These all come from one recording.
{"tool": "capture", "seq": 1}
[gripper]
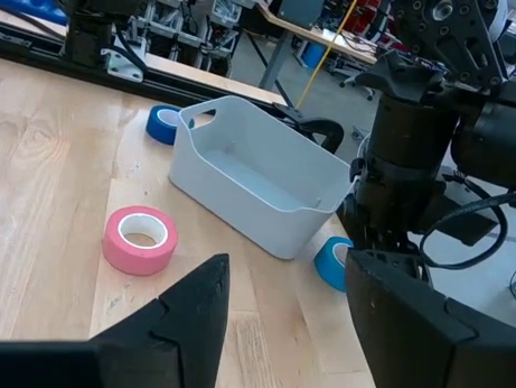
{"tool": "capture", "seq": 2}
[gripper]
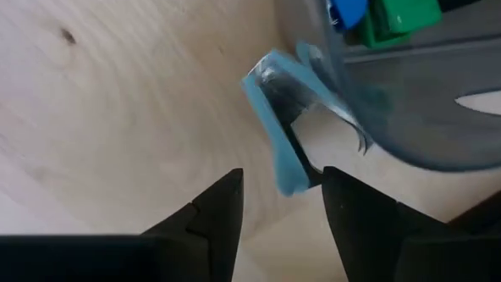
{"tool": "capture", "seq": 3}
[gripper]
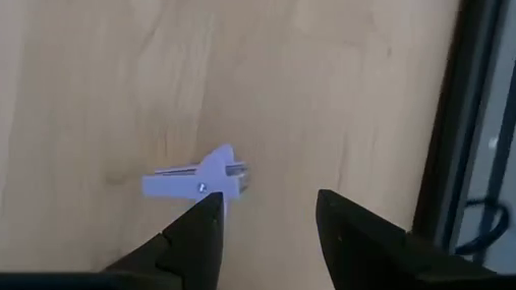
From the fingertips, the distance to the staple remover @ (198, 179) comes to 6 centimetres.
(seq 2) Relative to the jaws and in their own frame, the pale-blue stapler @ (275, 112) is 0 centimetres left, 2 centimetres up and 2 centimetres forward.
